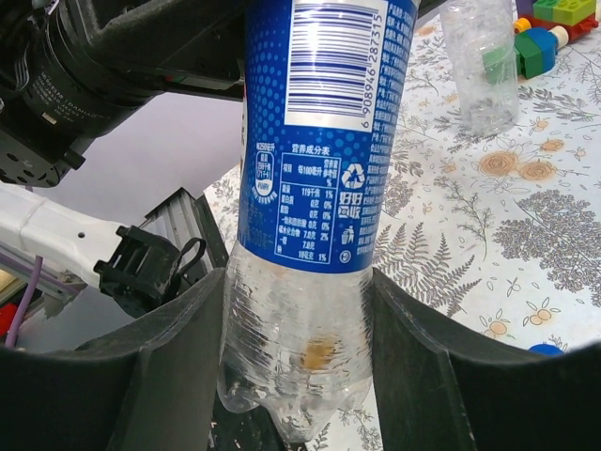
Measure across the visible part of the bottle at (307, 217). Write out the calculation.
True size ≈ 4.3 cm
Edge pixels: (241, 212), (377, 223)
Size in the image = √((377 - 241)² + (223 - 212)²) = 136 px
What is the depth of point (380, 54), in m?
0.10
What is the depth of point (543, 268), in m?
0.32
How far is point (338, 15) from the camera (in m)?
0.09
